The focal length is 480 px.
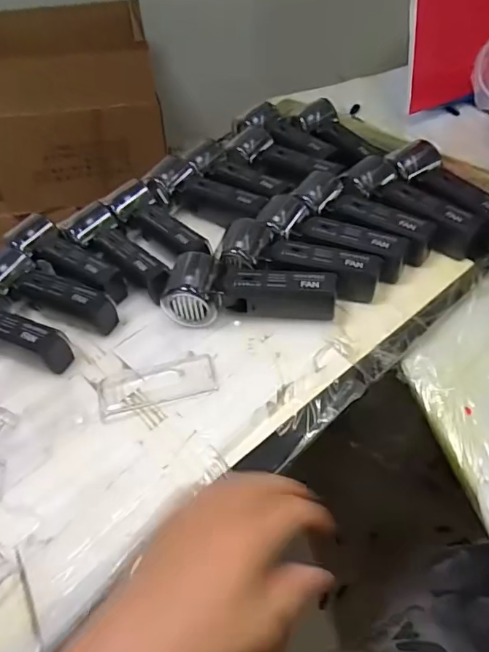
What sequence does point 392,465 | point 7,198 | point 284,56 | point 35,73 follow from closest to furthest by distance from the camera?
point 392,465
point 35,73
point 7,198
point 284,56

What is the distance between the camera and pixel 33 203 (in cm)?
149.4

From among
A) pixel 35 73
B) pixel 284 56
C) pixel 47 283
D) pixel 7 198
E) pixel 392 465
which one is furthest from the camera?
pixel 284 56

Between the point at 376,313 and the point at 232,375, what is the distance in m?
0.16

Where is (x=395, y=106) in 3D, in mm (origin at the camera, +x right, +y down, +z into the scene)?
(236, -343, 746)

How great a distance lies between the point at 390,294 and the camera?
0.49 meters

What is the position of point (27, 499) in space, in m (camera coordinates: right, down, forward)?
(-0.173, 0.139, 0.381)

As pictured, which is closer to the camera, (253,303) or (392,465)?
(253,303)

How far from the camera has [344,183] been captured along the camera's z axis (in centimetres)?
54.7

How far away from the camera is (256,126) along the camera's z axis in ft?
2.17

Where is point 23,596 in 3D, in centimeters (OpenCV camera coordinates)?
(-15.4, 18.8, 33.2)

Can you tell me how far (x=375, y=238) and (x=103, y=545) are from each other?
1.202ft

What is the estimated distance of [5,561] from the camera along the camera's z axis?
1.133ft

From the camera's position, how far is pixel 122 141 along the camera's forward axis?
4.786ft

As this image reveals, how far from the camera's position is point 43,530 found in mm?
363

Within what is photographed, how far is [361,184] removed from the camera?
21.34 inches

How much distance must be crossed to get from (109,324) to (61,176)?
3.901 feet

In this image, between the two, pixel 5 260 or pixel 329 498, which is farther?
pixel 329 498

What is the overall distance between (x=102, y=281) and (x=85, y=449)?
0.590 feet

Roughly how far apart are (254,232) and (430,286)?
189mm

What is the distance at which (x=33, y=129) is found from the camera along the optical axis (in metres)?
1.39

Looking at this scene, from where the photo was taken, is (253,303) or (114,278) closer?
(253,303)

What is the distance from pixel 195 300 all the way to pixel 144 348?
0.07 meters
